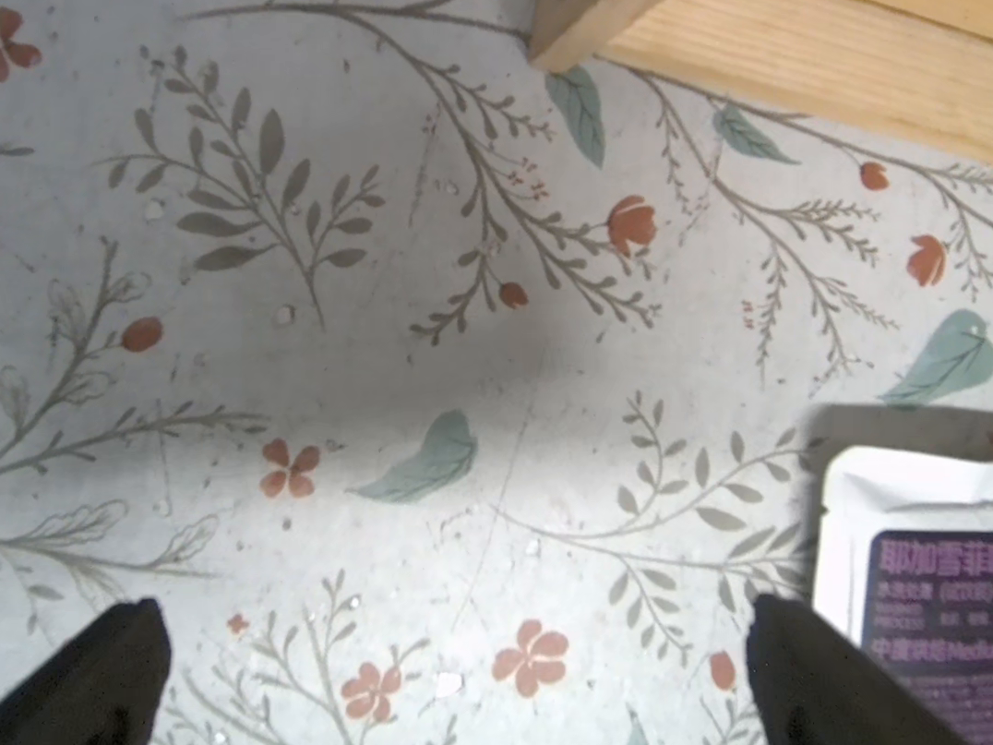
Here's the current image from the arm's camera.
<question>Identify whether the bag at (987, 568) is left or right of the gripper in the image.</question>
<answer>Right, judging by the image.</answer>
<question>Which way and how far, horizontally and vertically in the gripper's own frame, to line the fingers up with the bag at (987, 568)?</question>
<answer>The gripper should go 13.8 cm to the right and 4.5 cm down.</answer>
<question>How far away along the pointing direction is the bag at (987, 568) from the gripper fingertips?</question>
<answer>About 4.8 cm along the axis.</answer>
